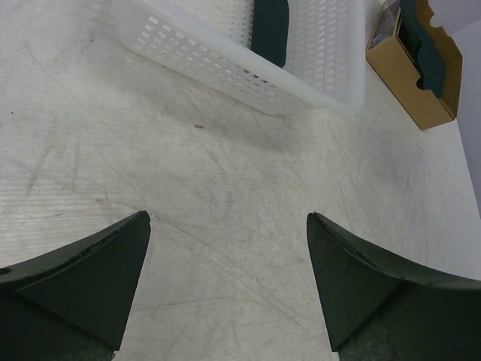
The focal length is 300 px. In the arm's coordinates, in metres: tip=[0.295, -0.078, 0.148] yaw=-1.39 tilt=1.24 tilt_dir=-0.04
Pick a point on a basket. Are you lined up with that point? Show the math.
Basket: pixel (199, 37)
Going straight down, the gripper lands at: (149, 239)
Offset right in the picture: about -0.008 m, ignoring height (the point only appears right of the landing spot because of the viewpoint)
Offset up in the picture: about 0.132 m
Picture right, in the arm's axes = (cos(yaw), sin(yaw)) = (cos(-1.39), sin(-1.39)) = (0.180, -0.984)
Picture up, in the arm's axes = (-sin(yaw), cos(yaw)) = (0.984, 0.180)
Move = offset right * picture right + offset up * picture up = -0.008 * (0.180, -0.984) + 0.132 * (0.984, 0.180) = (0.128, 0.032) m
Target = tip + move = (0.295, -0.078) + (0.128, 0.032) = (0.423, -0.046) m
Length of the move = sqrt(0.128^2 + 0.032^2) = 0.132 m
Lined up (within 0.02 m)? 0.132 >= 0.02, so no
